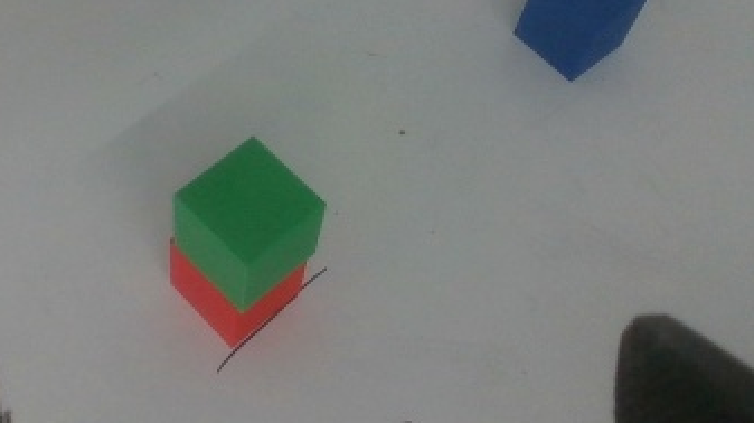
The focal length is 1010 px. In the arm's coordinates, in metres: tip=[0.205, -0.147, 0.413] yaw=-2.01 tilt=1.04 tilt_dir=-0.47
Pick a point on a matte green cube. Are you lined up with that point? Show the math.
Matte green cube: at (247, 207)
Spot straight below the gripper: below the image
Gap right in the image ≈ -0.007 m
Gap up in the image ≈ 0.206 m
Image right, in the arm's axes = (cos(yaw), sin(yaw)) = (cos(-2.01), sin(-2.01)) = (-0.425, -0.905)
Image up, in the arm's axes = (-sin(yaw), cos(yaw)) = (0.905, -0.425)
Move = gap right × image right + gap up × image up = -0.007 × (-0.425, -0.905) + 0.206 × (0.905, -0.425) = (0.189, -0.081) m
New position = tip + move = (0.205, -0.147) + (0.189, -0.081) = (0.394, -0.228) m
Length of the move = √(0.189² + (-0.081)²) = 0.206 m
Lined up (within 0.02 m)? 0.206 ≥ 0.02, so no
